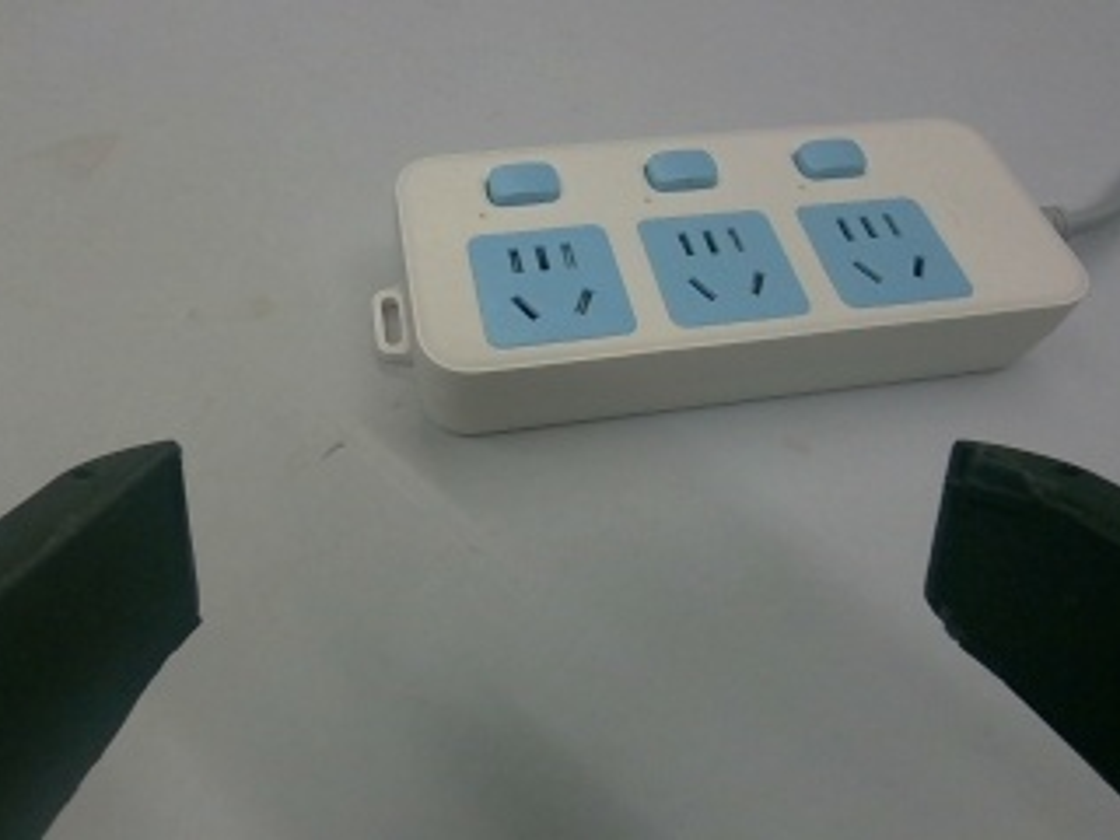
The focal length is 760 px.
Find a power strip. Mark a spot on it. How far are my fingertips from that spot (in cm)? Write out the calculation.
Where the fingertips would meet: at (551, 477), depth ≈ 11.2 cm
Power strip: at (729, 264), depth ≈ 18.1 cm
Forward = object depth − fingertip depth = 18.1 − 11.2 = 6.9 cm
Right of the fingertips ≈ 4.8 cm
Down from the fingertips ≈ -4.6 cm
Total distance = √(forward² + right² + down²) = √(6.9² + 4.8² + (-4.6)²) = 9.6 cm
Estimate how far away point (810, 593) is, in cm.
16.9
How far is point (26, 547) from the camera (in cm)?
6.7
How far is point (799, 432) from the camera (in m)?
0.192
